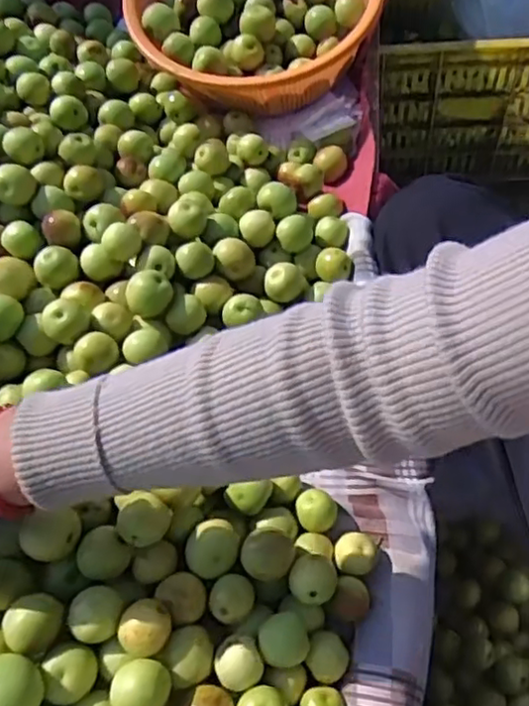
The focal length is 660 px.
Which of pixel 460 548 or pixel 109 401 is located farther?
pixel 460 548

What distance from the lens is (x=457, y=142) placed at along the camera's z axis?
1.07 m

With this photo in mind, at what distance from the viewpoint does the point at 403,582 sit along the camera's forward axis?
0.48 metres

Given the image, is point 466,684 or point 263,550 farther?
point 466,684

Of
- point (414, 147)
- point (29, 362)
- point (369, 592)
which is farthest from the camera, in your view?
point (414, 147)

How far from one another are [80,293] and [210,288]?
0.337ft

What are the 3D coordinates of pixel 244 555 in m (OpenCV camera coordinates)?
(-0.013, 0.138, 0.454)

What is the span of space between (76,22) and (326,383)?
2.380 feet

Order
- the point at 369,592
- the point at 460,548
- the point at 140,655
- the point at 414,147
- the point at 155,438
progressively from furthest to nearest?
1. the point at 414,147
2. the point at 460,548
3. the point at 369,592
4. the point at 140,655
5. the point at 155,438

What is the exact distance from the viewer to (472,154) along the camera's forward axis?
3.513ft

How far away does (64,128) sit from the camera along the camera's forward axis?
674 millimetres

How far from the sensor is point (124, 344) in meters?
0.52

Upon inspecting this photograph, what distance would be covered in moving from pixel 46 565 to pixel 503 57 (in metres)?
0.88

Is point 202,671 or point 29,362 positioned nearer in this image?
point 202,671

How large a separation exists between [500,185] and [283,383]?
95.4 cm

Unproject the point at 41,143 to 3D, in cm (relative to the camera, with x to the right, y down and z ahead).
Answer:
(-19.8, -18.8, 60.8)

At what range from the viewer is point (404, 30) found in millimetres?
1264

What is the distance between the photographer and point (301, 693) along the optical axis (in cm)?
43.5

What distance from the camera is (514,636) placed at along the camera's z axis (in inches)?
26.20

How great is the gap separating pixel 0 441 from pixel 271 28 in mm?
531

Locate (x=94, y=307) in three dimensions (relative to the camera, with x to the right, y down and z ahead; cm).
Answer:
(-13.3, -3.6, 53.6)

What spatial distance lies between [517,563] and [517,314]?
1.682ft

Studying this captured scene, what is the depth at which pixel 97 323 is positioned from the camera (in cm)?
51.7
